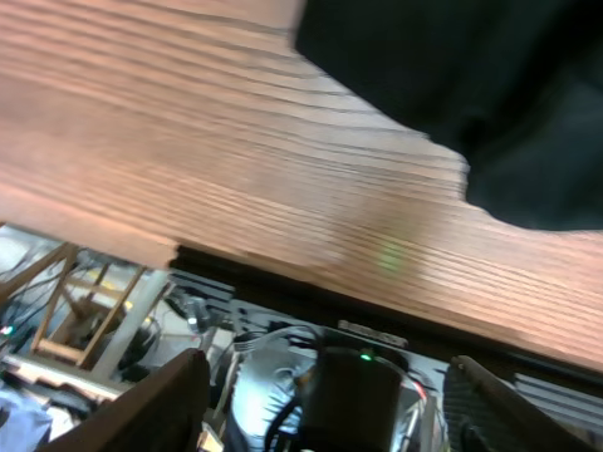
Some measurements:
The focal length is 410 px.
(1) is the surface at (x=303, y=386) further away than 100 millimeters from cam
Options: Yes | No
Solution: Yes
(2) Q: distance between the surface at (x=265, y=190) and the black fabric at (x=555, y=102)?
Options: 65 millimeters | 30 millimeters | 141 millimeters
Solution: 141 millimeters
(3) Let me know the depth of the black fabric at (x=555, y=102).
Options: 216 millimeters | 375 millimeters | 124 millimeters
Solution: 124 millimeters
